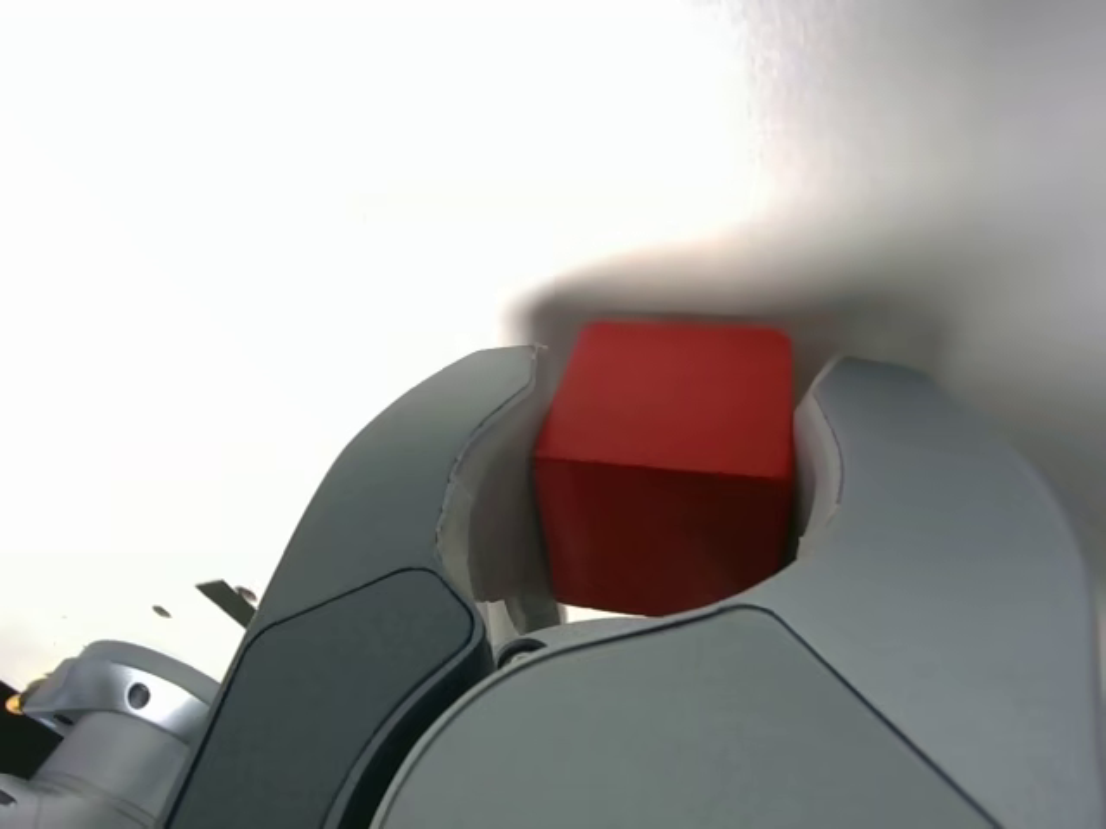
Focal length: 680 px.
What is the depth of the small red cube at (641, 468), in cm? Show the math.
Actual size ≈ 3.9 cm
Endpoints: (533, 468), (794, 468)
Apparent size = 794 - 533 = 261 px
Depth = focal length × actual size / apparent size = 680 × 3.9 / 261 = 10.2 cm
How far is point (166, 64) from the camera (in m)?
0.132
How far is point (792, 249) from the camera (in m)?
0.123
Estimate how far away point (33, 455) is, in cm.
24.1
